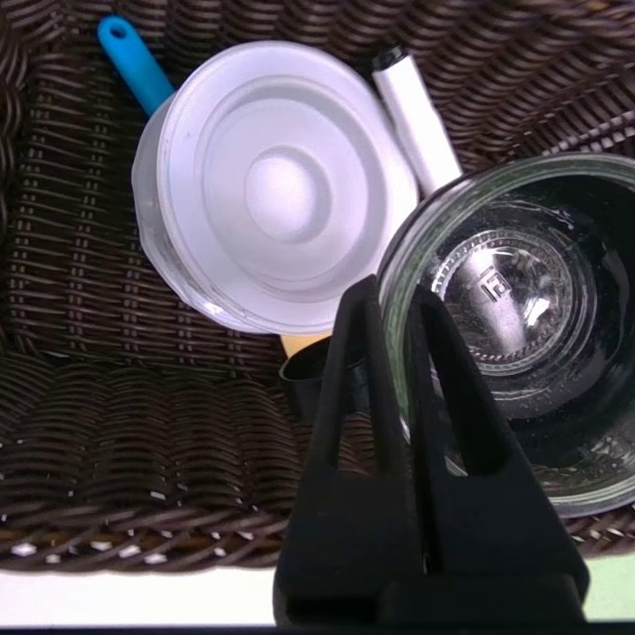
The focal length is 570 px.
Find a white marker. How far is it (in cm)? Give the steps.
Position in the image: (418, 124)
Opposite edges: (394, 127), (435, 110)
Size in pixels = sqrt((435 - 394)^2 + (127 - 110)^2) = 44 px
Real size ≈ 1.8 cm
Depth = focal length * real size / size in pixels = 570 * 1.8 / 44 = 23.3 cm
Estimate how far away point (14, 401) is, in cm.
19.0
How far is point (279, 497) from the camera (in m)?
0.173
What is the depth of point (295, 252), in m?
0.223
